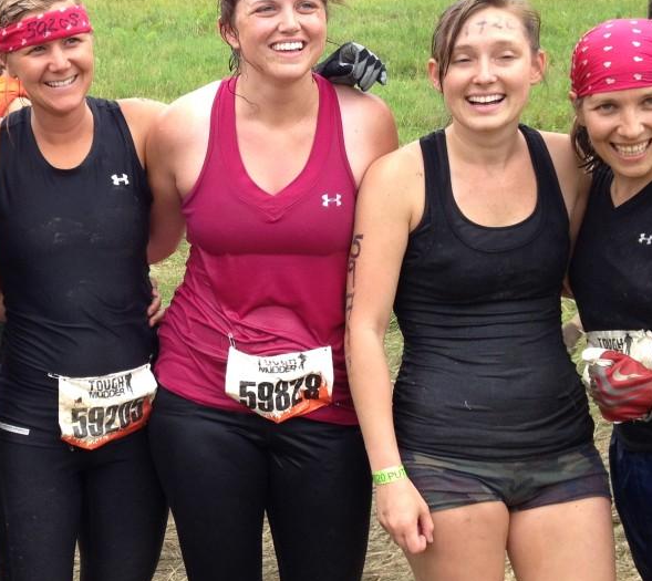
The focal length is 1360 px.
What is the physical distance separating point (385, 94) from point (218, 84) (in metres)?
9.82

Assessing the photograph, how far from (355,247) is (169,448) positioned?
0.60 m

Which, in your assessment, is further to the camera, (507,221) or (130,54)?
(130,54)

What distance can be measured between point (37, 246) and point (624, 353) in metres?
1.27

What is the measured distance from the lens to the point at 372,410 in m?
2.84

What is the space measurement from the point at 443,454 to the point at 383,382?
19 cm

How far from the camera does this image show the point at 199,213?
9.81ft

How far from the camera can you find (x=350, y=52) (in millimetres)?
3128

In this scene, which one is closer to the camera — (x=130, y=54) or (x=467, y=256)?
(x=467, y=256)

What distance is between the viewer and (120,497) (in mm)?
3063

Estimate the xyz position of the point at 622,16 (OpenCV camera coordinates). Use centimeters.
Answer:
(362, -335, 1682)

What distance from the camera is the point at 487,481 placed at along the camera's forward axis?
282 cm

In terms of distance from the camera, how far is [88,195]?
3.01m

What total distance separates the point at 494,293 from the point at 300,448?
1.79ft

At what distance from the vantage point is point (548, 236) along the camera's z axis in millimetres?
2904

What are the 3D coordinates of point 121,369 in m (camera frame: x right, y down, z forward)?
(-0.46, 0.17, 3.01)

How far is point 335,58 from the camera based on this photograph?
3139 mm

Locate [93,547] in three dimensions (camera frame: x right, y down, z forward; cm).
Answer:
(-53, 59, 308)

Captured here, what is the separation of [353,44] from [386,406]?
90 centimetres

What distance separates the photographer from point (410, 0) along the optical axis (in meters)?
17.8
